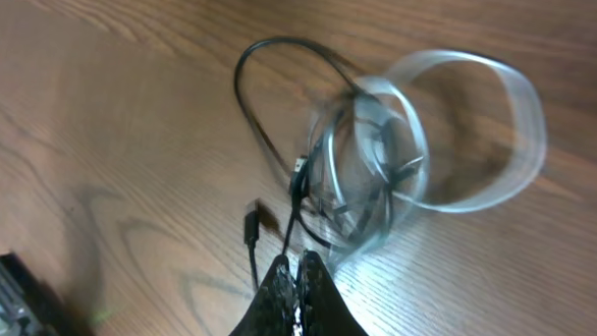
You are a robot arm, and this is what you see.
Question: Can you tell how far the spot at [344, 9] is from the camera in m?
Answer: About 0.273m.

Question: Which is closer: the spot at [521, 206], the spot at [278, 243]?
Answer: The spot at [521, 206].

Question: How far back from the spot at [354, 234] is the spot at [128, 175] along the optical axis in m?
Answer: About 0.126m.

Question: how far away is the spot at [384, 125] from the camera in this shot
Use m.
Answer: About 0.256m.

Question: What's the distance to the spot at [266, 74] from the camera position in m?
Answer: About 0.306m.

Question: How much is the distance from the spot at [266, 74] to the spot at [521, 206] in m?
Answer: About 0.225m.

